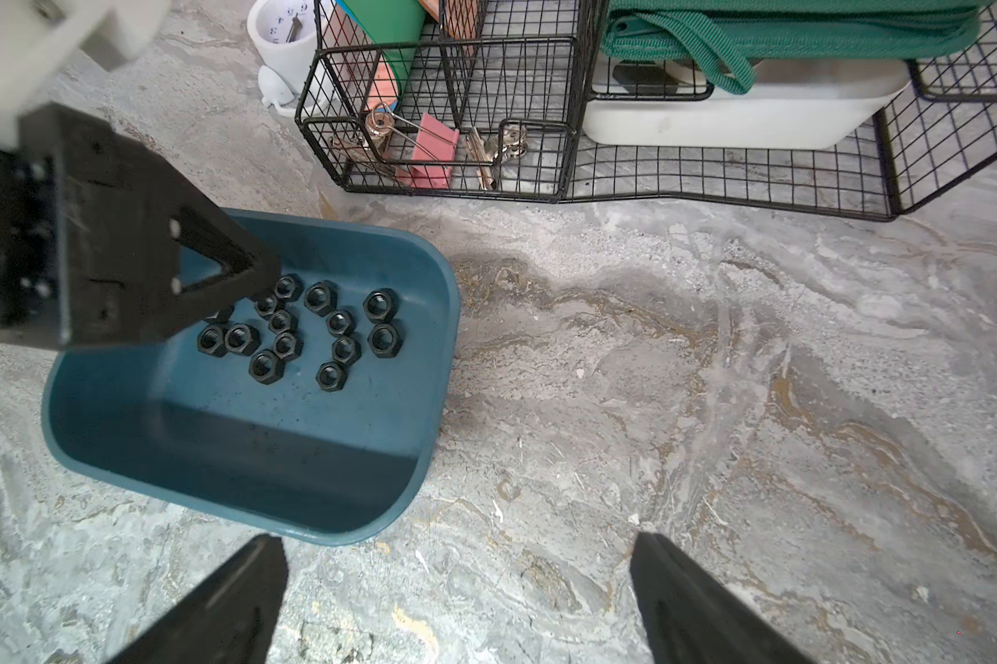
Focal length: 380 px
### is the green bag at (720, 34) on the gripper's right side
yes

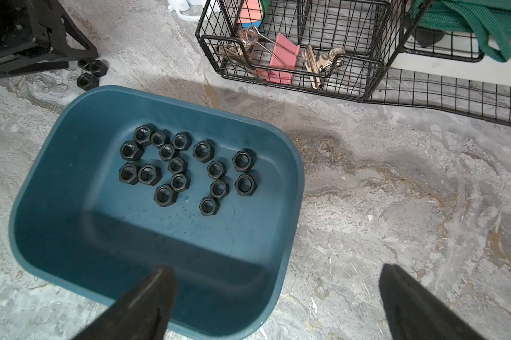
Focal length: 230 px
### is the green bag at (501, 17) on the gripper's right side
yes

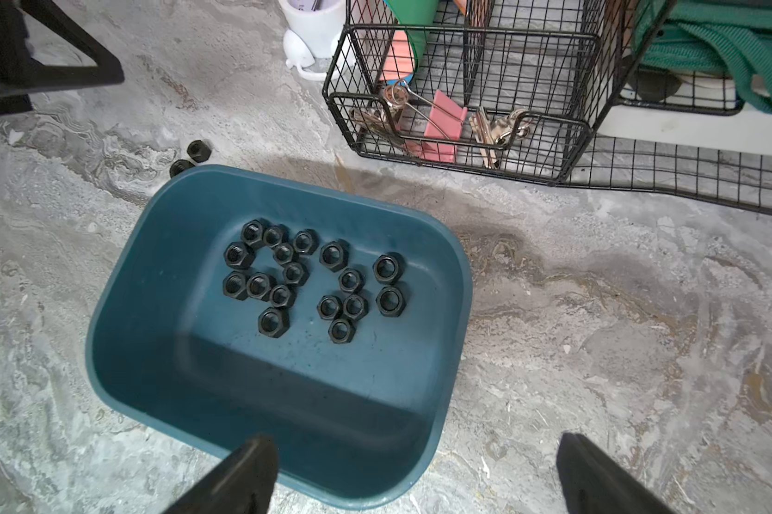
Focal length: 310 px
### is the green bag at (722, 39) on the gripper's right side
yes

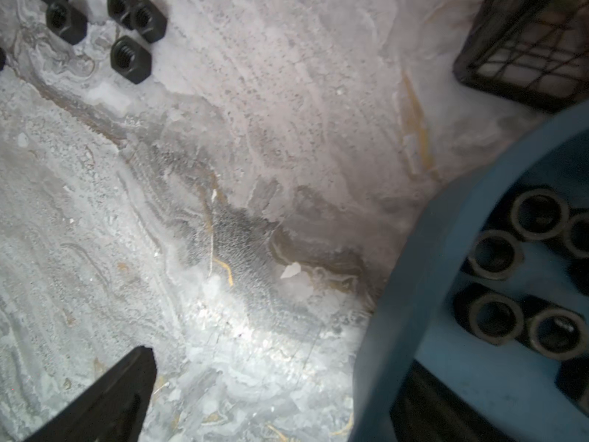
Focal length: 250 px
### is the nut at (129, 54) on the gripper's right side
no

